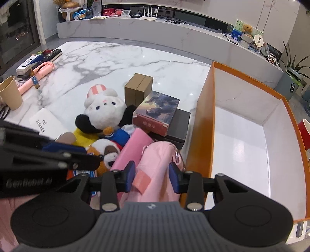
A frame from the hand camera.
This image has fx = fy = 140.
Give me the direct distance from pixel x=174, y=219 to pixel x=136, y=232.
A) 1.5 cm B) 4.6 cm C) 2.7 cm
-> A
How far from the camera would you say pixel x=158, y=228 is?
A) 4.5 cm B) 2.3 cm C) 8.9 cm
-> A
camera to pixel x=166, y=248 distance pls
A) 3.7 cm B) 2.1 cm
-> A
What's the depth of pixel x=185, y=180 in this frame?
A) 4.8 cm B) 9.4 cm C) 2.4 cm
-> B
What's the range from the camera to pixel x=144, y=246?
A) 3.8 cm B) 2.5 cm
-> A
What is the distance between the camera and pixel x=109, y=234?
A) 7.1 cm B) 4.0 cm
-> B
How much distance separates the camera from pixel x=174, y=219?
A) 8.9 cm B) 30.5 cm C) 16.5 cm D) 4.8 cm
-> D
